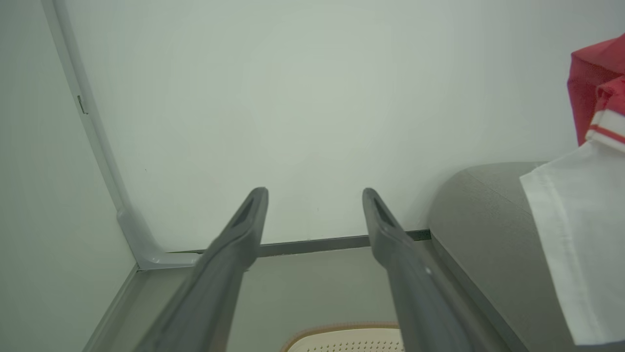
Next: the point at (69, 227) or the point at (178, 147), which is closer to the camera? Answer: point at (69, 227)
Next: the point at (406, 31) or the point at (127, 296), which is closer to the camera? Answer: point at (406, 31)
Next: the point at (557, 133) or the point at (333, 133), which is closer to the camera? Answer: point at (333, 133)
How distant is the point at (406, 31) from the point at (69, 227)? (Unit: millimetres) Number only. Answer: 772
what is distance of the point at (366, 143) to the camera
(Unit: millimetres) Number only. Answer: 611
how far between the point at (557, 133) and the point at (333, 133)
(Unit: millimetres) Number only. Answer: 701
